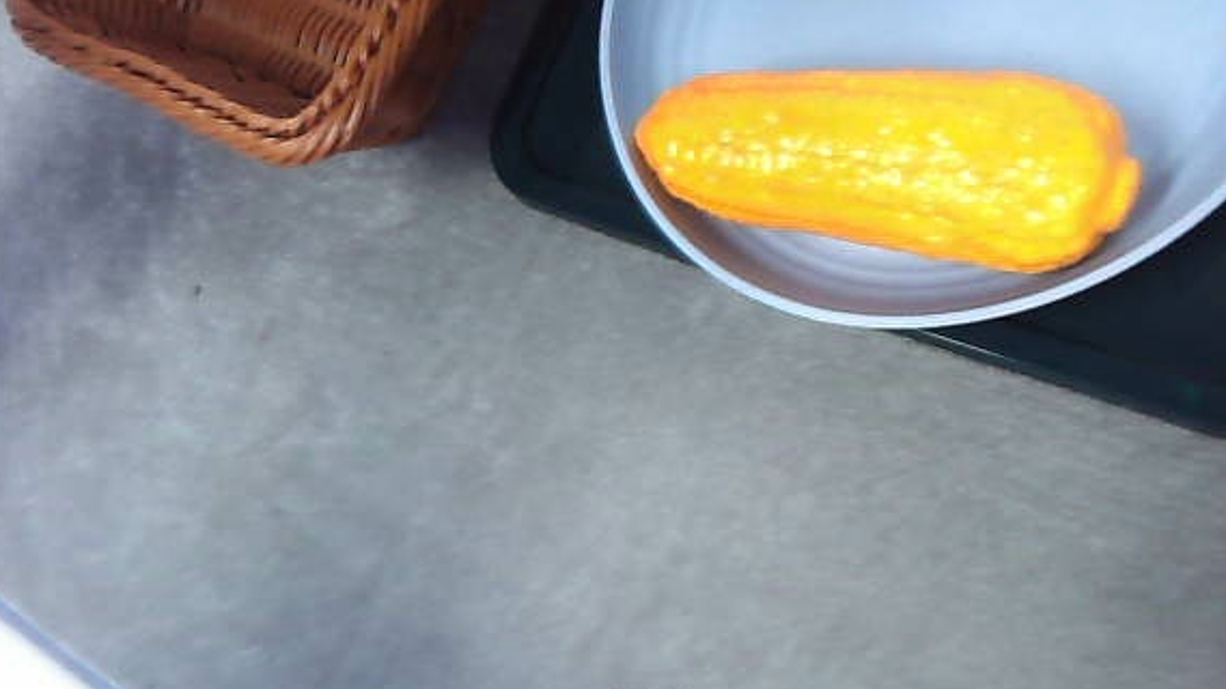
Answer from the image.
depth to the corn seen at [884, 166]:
0.251 metres
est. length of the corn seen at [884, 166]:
0.137 metres
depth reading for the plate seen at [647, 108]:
0.303 metres
